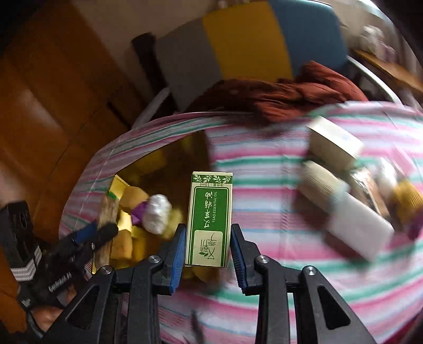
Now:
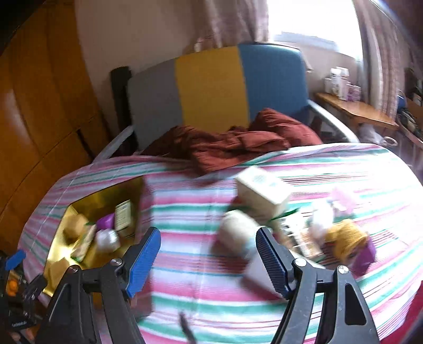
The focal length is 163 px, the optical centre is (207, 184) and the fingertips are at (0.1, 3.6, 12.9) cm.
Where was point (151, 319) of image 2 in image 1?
[231, 288]
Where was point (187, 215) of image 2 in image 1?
[259, 169]
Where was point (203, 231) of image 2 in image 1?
[281, 184]
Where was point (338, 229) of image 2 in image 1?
[401, 191]
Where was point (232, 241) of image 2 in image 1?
[317, 194]
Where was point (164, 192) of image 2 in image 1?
[228, 146]
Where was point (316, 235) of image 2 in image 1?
[384, 193]
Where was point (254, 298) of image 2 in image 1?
[338, 255]
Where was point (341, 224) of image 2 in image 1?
[404, 186]
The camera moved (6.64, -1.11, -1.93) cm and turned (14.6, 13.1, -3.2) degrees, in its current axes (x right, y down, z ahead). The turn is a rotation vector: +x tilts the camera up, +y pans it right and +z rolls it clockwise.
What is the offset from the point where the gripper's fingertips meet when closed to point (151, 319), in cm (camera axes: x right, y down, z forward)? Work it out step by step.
Same point in image 1: (231, 288)
Lens distortion: too large to triangulate
Depth by eye ≈ 16.4 cm
Right of the camera ≈ -8.2 cm
Down from the camera ≈ 19.4 cm
From the fingertips = (right, down, depth) - fingertips = (-8.2, 19.4, 16.4) - (0.1, 3.6, 12.9) = (-8.3, 15.8, 3.5) cm
Would the fingertips close on that exact spot? no
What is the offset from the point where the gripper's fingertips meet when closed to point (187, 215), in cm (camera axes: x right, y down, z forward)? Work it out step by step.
Same point in image 1: (259, 169)
Lens distortion: too large to triangulate
Depth by eye ≈ 30.8 cm
Right of the camera ≈ -4.0 cm
Down from the camera ≈ 6.0 cm
From the fingertips = (right, down, depth) - fingertips = (-4.0, 6.0, 30.8) - (0.1, 3.6, 12.9) = (-4.1, 2.4, 17.9) cm
Would the fingertips close on that exact spot? no
